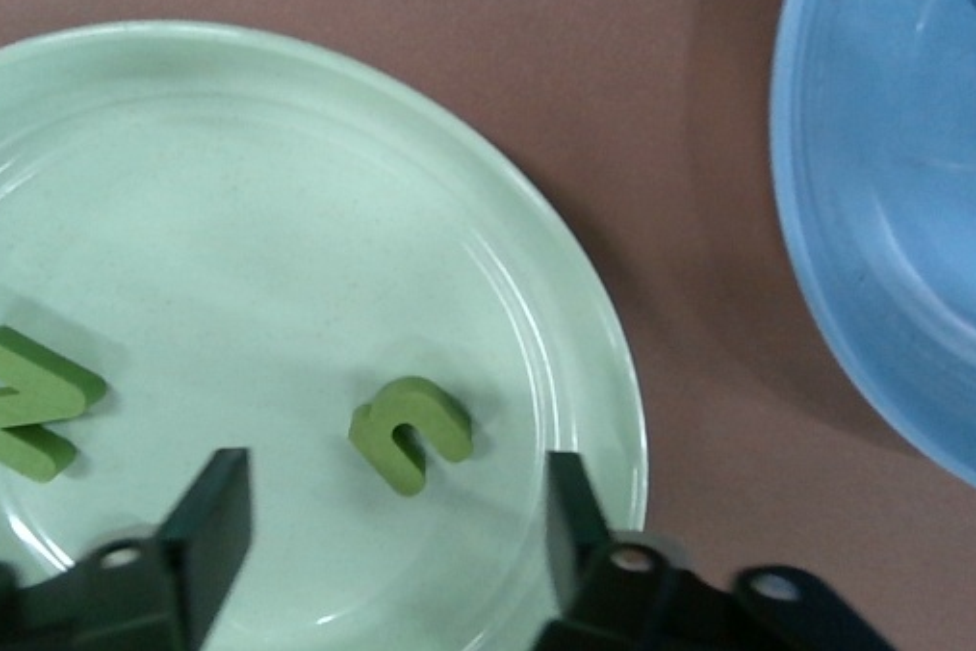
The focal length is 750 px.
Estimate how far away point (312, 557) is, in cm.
19.2
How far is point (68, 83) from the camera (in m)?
0.154
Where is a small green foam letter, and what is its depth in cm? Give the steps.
Pixel: (412, 405)
Edges: (372, 465), (454, 398)
Size in pixels = √((454 − 372)² + (465 − 398)²) = 106 px
Physical size ≈ 2.5 cm
Depth = focal length × physical size / size in pixels = 750 × 2.5 / 106 = 17.7 cm
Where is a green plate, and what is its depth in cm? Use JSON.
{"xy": [220, 212], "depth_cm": 17.3}
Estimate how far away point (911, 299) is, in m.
0.167
